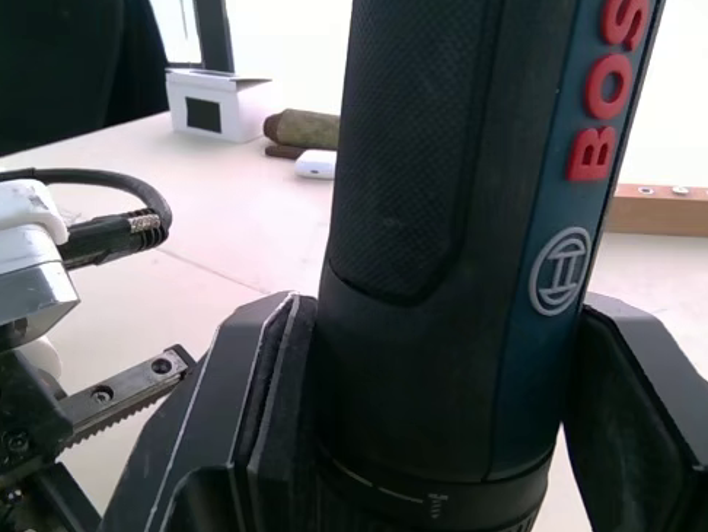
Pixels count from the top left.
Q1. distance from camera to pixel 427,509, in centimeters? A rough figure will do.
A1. 8

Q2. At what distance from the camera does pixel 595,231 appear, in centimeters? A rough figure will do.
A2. 7

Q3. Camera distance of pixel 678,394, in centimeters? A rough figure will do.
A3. 6

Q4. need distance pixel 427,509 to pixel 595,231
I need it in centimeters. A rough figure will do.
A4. 4

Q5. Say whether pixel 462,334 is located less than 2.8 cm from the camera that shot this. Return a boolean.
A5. false

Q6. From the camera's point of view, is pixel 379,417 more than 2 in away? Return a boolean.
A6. true

